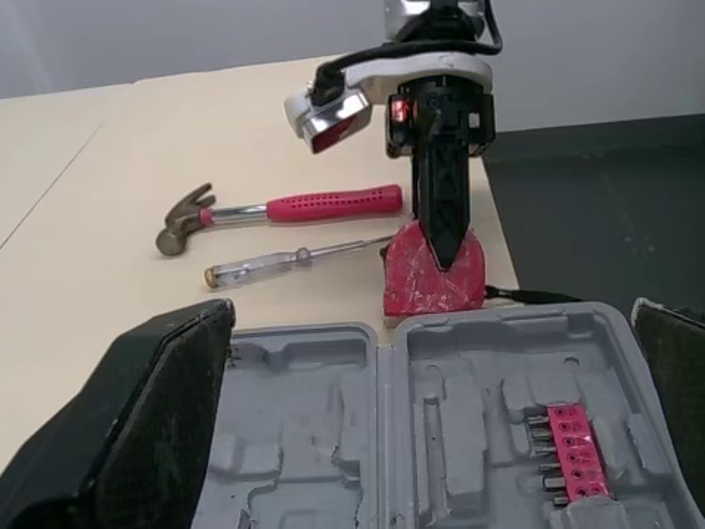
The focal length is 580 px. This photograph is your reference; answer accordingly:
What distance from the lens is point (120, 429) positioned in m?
0.063

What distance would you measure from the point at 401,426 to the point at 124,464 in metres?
0.207

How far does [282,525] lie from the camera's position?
242 millimetres

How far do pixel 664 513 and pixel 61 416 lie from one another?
233 mm

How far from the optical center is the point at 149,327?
83mm

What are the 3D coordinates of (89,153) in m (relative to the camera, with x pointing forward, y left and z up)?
(0.578, 0.258, 0.109)

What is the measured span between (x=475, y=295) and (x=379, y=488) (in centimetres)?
11.9

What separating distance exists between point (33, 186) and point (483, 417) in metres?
0.475

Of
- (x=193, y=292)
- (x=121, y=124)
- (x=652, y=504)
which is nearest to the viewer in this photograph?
(x=652, y=504)

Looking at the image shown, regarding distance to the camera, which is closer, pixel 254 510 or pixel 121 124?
pixel 254 510

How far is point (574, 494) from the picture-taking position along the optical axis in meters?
0.222

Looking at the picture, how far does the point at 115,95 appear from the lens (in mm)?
695

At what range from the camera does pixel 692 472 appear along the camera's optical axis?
0.267 feet

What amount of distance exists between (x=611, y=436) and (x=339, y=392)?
12.7cm

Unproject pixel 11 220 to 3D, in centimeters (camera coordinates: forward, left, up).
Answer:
(50.0, 28.9, 3.8)

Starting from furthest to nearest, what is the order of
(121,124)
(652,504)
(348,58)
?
(121,124) → (348,58) → (652,504)

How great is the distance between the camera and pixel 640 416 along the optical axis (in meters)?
0.245

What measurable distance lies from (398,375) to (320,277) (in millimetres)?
114

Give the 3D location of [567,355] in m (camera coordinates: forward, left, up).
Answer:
(0.284, -0.108, -0.046)

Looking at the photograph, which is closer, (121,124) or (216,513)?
(216,513)

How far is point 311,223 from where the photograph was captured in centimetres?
42.7

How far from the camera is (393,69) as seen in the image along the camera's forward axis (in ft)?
0.938

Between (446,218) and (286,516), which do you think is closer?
(286,516)
